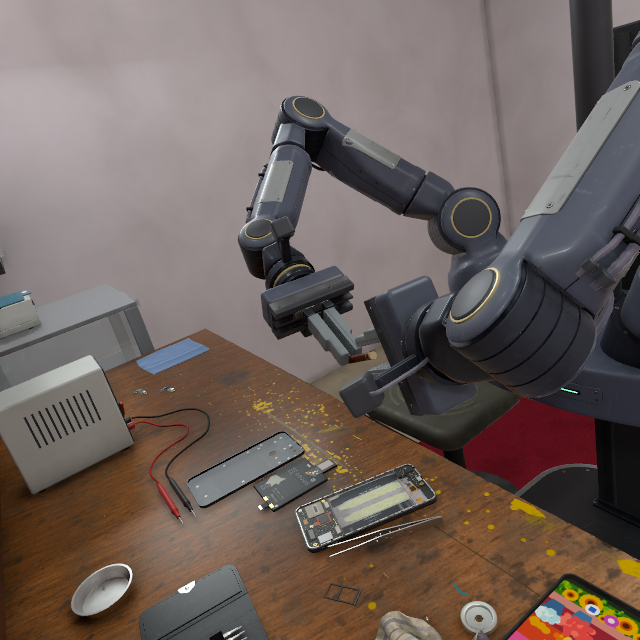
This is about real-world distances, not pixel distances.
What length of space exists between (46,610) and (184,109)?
1883 millimetres

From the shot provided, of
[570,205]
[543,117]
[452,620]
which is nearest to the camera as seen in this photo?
[570,205]

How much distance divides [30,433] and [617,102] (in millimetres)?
814

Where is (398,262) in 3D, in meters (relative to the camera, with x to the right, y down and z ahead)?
(0.422, -0.309, 2.763)

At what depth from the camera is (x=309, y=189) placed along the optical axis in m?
2.395

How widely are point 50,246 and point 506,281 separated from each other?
1922 millimetres

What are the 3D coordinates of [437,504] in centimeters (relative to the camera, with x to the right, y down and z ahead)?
(12.9, 20.3, 56.6)

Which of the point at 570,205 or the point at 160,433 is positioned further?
the point at 160,433

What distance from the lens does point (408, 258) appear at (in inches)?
110.09

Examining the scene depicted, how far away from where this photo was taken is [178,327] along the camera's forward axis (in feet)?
7.134

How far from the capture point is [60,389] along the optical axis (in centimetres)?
77.1

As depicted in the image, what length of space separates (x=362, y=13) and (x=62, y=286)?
70.89 inches

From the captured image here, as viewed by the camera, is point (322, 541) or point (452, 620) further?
point (322, 541)

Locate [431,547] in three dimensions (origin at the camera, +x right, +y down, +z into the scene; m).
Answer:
(0.112, 0.228, 0.514)

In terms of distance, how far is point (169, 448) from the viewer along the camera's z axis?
32.18 inches

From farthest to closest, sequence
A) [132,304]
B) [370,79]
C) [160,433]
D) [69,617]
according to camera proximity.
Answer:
[370,79] > [132,304] > [160,433] > [69,617]

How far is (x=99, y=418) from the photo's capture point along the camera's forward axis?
80.9 cm

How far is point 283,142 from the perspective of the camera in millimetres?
845

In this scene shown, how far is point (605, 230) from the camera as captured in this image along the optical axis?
299 mm

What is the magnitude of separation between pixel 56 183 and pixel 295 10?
4.079 ft

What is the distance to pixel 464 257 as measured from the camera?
2.934 feet

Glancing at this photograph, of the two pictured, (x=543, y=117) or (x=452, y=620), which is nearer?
(x=452, y=620)

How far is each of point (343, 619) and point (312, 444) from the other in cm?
28.6
